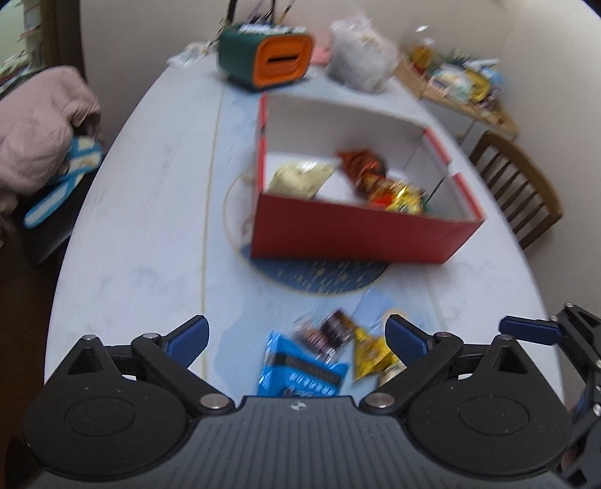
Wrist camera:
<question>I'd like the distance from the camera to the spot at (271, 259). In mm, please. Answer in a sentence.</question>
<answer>The estimated depth of the spot at (271, 259) from the camera is 327 millimeters.</answer>
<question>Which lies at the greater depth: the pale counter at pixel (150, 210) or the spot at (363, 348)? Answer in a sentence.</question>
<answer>As for the pale counter at pixel (150, 210) and the spot at (363, 348), the farther away is the pale counter at pixel (150, 210).</answer>
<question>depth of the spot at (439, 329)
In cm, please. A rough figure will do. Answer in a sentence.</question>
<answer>The z-distance from the camera to the spot at (439, 329) is 32 centimeters.</answer>
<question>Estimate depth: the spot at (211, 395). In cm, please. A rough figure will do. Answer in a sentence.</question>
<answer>The z-distance from the camera to the spot at (211, 395) is 6 centimeters.</answer>
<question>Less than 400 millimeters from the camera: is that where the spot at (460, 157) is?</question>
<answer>Nope</answer>
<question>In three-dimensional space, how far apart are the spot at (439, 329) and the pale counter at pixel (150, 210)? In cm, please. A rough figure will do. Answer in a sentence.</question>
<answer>A string stretched from the spot at (439, 329) to the pale counter at pixel (150, 210) would measure 40 centimeters.</answer>
